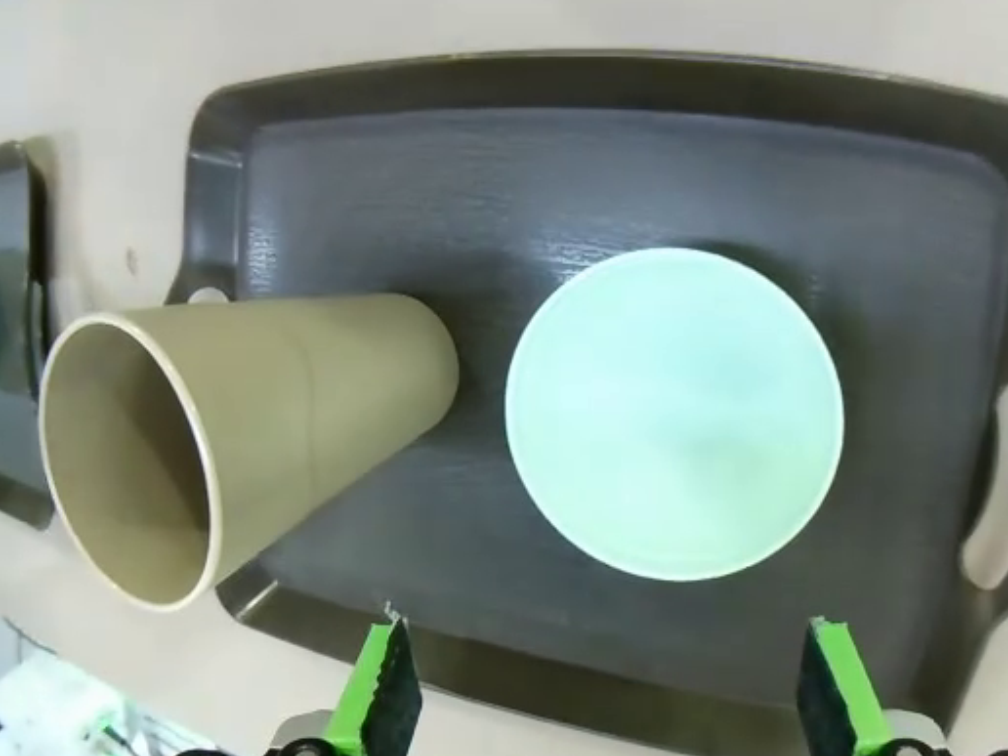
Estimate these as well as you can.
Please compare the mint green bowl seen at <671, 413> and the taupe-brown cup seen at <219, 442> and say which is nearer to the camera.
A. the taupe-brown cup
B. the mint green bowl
A.
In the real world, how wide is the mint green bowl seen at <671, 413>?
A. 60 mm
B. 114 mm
B.
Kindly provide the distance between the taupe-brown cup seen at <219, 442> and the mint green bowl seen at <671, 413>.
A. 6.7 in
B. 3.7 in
A.
